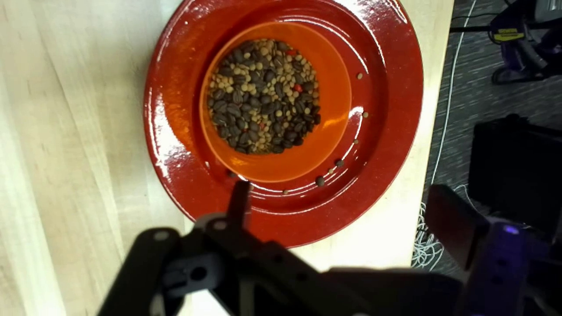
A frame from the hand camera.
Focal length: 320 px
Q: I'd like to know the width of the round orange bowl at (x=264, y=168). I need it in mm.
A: 133 millimeters
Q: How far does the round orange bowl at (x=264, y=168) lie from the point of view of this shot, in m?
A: 0.274 meters
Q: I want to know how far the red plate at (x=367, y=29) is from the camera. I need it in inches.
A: 10.6 inches
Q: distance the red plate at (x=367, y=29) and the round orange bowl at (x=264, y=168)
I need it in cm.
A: 14.6 centimeters
